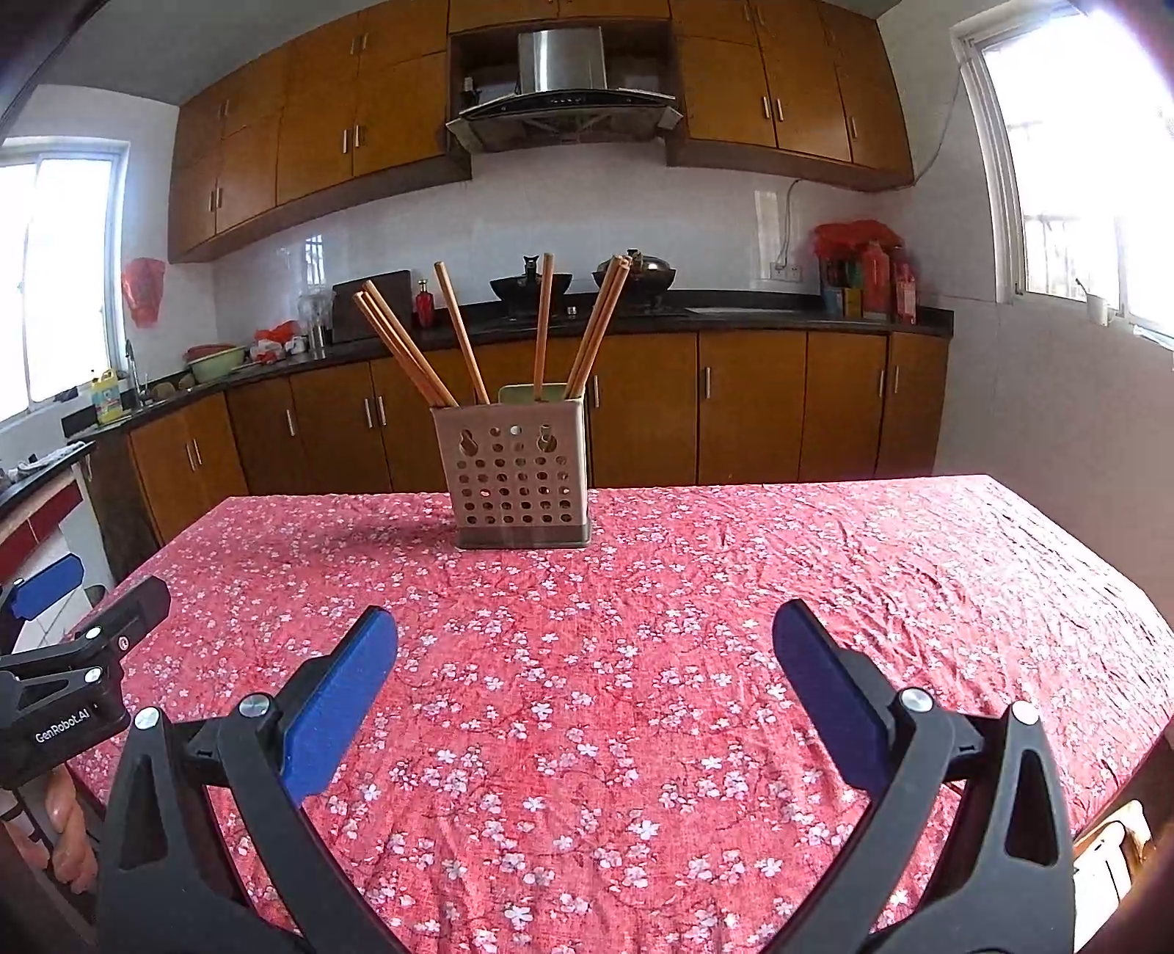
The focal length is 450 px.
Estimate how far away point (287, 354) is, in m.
1.778
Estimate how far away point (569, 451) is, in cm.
37.6
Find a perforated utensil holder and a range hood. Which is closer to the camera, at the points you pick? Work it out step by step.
Perforated utensil holder: pixel (515, 461), depth ≈ 38.3 cm
Range hood: pixel (564, 100), depth ≈ 117.0 cm
Comparison: 38.3 < 117.0
Closer: perforated utensil holder
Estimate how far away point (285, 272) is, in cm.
174.2
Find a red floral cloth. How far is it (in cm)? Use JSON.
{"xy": [585, 759], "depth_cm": 20.7}
